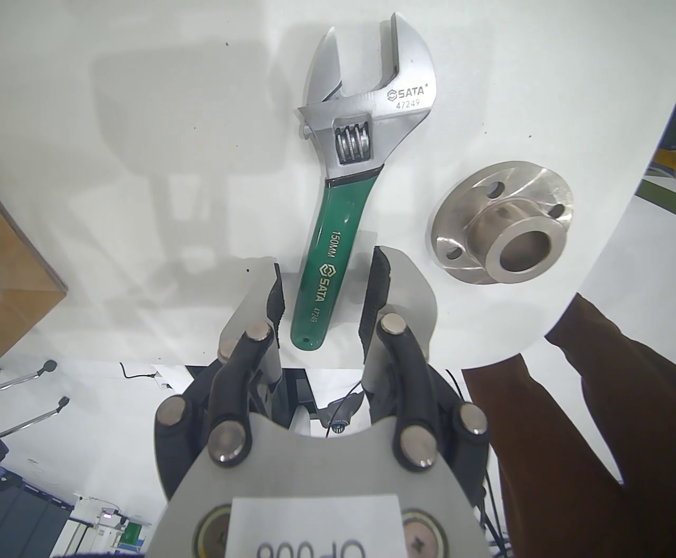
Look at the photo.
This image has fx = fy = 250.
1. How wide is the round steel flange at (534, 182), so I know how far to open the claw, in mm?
59 mm
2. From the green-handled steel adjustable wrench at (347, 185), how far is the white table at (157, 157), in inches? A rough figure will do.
3 in
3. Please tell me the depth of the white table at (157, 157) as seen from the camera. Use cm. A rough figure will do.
10 cm
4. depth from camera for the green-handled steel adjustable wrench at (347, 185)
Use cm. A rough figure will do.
10 cm
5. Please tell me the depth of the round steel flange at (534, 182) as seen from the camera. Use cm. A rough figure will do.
9 cm
